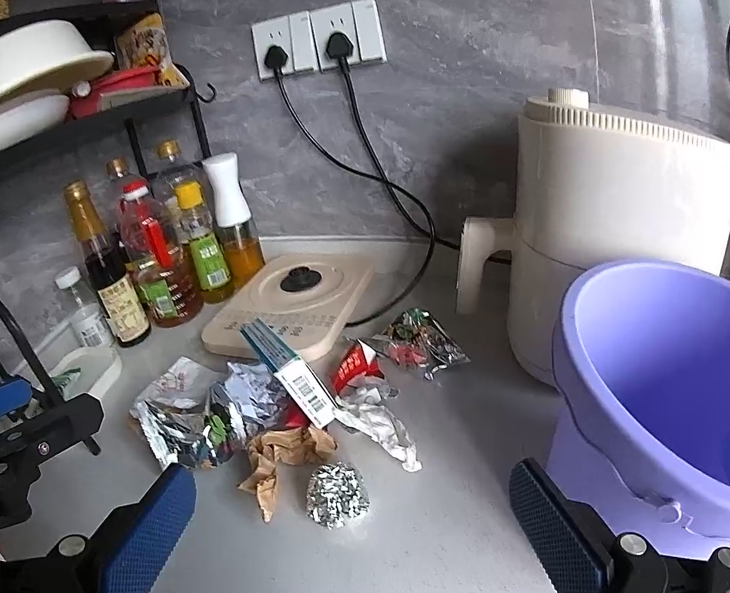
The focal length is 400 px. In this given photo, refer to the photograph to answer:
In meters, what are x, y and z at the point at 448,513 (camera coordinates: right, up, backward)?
(0.064, -0.158, -0.257)

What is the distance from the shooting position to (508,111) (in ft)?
1.408

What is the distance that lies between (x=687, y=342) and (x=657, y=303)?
0.044m

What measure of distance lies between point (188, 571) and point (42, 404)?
0.248 m

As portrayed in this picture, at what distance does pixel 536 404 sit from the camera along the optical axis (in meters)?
0.337

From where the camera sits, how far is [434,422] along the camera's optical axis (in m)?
0.336

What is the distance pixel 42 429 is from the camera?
0.365 ft

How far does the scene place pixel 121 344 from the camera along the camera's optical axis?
19.67 inches

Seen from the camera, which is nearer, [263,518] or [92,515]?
[263,518]

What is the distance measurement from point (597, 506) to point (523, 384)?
218 millimetres

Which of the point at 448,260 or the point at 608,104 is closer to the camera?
the point at 608,104

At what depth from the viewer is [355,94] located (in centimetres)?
47.3

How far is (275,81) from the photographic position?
1.599ft

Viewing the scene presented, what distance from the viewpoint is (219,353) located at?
441mm

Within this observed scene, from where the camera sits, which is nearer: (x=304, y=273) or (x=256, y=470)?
(x=256, y=470)

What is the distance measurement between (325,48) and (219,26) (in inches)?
6.96

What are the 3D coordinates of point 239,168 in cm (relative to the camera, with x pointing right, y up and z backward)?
(-19.2, 20.4, -57.7)

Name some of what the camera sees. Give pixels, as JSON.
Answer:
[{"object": "empty lilac plastic bucket", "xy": [699, 404]}]
